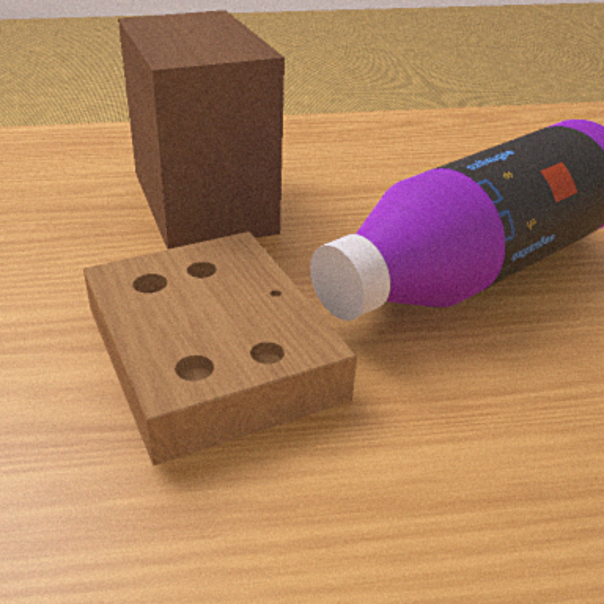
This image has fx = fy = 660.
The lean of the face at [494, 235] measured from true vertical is 27°.
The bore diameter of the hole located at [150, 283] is 1.4 cm.
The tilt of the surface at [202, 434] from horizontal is 90°.
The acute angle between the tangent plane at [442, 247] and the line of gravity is 29°.
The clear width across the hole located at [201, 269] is 1.2 cm.
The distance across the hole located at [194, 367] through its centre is 1.3 cm.
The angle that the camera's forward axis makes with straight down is 54°.
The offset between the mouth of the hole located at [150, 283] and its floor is 0.8 cm.
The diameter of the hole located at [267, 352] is 1.2 cm.
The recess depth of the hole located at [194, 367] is 0.6 cm.
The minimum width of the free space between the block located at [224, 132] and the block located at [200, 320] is 2.7 cm.
